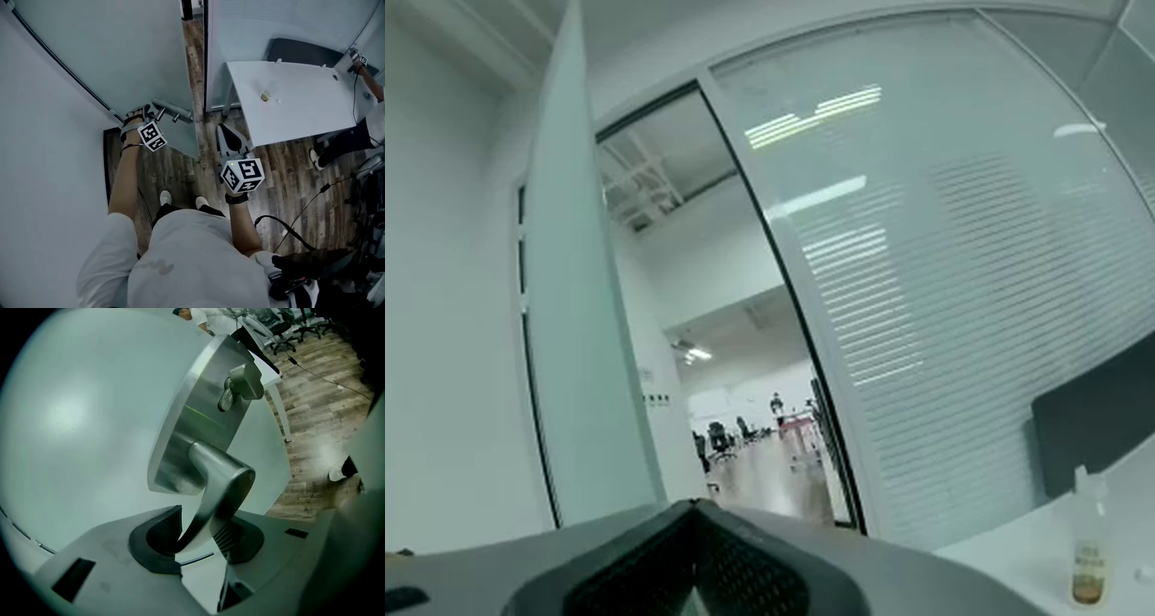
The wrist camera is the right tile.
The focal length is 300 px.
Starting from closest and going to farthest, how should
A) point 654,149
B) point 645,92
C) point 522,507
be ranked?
point 522,507, point 645,92, point 654,149

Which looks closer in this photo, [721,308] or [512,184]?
[512,184]

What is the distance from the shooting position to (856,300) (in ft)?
2.358

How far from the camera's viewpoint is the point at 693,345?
348.7 cm

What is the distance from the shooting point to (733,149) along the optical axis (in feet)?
2.857

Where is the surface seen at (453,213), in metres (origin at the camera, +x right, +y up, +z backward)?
(-1.340, 0.488, -0.867)

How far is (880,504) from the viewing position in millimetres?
575

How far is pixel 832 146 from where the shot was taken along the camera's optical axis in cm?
83.9

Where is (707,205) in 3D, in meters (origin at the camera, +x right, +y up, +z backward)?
(-0.593, 1.052, -2.967)

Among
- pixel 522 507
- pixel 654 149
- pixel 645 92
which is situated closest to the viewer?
pixel 522 507

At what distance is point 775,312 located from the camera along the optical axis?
3.537m

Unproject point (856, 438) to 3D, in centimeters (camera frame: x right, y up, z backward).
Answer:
(19.5, -27.7, -62.3)

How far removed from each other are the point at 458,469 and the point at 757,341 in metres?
3.057

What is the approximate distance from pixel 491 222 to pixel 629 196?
1.659 m

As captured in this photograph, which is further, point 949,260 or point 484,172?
point 484,172

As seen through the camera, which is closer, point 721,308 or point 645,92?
point 645,92

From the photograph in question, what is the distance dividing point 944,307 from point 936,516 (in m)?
0.471

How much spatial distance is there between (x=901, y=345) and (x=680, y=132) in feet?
7.824

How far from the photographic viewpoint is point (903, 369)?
0.666 meters

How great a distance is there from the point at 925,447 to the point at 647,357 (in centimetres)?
211.8

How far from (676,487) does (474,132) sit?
2.696 m

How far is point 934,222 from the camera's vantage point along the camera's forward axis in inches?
29.45

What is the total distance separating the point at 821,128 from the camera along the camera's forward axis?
33.86 inches
